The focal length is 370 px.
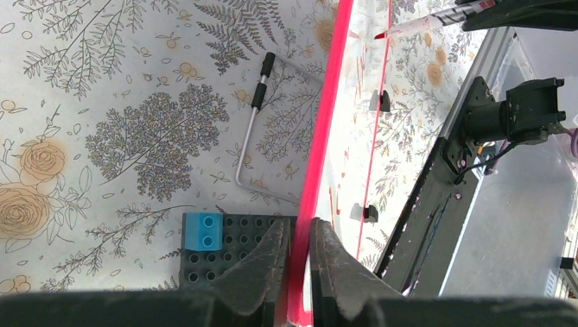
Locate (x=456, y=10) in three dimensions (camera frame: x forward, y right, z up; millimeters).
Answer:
(241, 110, 100)

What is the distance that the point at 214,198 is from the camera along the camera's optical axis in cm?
35.5

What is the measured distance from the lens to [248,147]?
1.255ft

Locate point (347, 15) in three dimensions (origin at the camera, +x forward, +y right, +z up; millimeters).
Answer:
(177, 28, 70)

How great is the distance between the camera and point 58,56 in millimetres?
298

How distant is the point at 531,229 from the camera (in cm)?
73.7

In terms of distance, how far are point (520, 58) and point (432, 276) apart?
0.553m

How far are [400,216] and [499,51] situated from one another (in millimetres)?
456

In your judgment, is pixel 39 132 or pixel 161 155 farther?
pixel 161 155

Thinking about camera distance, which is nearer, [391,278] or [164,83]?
[164,83]

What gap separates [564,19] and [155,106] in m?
0.315

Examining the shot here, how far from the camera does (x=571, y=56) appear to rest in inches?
30.13

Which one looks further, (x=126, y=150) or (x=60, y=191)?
(x=126, y=150)

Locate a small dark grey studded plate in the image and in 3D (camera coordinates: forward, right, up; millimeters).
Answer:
(236, 248), at (348, -49, -80)

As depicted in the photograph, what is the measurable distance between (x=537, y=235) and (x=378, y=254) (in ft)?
1.639

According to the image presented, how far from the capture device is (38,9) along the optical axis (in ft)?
0.969

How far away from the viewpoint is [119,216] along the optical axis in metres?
0.308

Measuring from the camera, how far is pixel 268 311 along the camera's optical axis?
0.235ft
